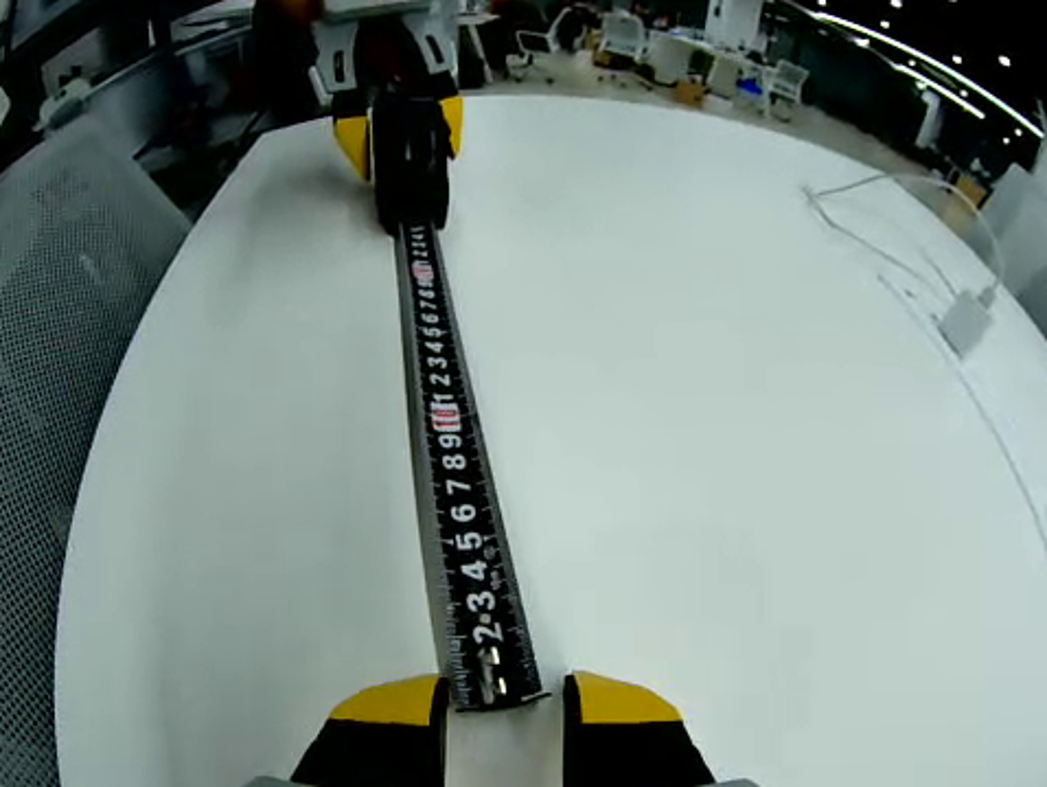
<question>The tape measure at (x=478, y=610): how wide? [mm]</question>
<answer>26</answer>
